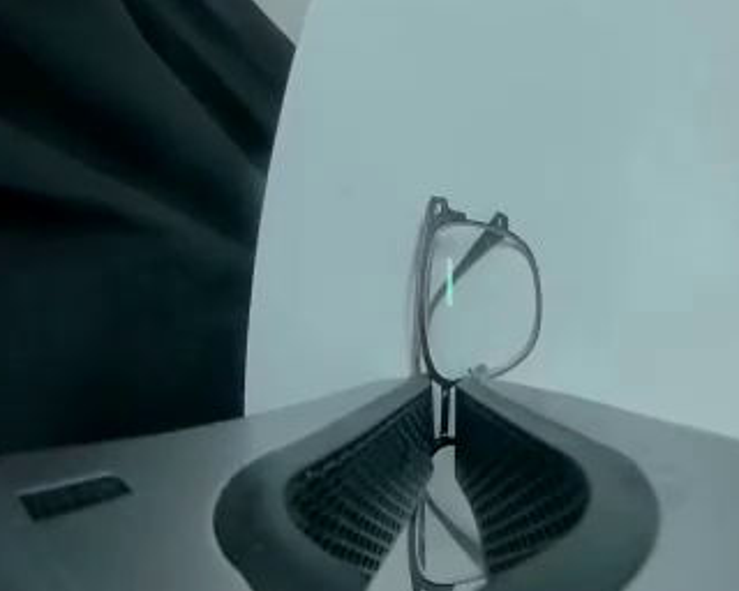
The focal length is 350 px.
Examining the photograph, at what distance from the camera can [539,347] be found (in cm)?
12.2

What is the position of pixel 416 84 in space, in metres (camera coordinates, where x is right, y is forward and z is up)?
(0.021, 0.149, 0.103)

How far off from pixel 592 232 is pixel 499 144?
54mm

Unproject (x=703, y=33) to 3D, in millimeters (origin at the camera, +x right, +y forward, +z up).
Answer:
(156, 85, 116)

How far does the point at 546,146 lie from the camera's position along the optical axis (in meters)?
0.12

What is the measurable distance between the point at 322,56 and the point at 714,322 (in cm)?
23.6

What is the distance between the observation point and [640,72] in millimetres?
102

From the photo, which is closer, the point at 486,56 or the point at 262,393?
the point at 486,56

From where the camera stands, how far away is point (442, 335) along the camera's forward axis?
0.14 meters

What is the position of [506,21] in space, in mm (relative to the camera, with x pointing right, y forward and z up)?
(66, 130, 136)

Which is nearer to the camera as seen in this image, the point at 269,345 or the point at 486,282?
the point at 486,282

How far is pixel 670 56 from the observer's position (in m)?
0.09

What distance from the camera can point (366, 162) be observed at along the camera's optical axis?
158 millimetres

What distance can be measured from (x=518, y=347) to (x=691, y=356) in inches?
2.58

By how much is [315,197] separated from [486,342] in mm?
105

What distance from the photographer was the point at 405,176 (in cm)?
14.9

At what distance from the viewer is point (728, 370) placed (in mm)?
89

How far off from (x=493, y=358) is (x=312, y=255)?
0.09 m

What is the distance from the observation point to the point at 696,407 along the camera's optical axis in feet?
0.31

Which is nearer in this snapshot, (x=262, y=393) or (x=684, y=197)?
(x=684, y=197)

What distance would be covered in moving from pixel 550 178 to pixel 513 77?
0.180ft
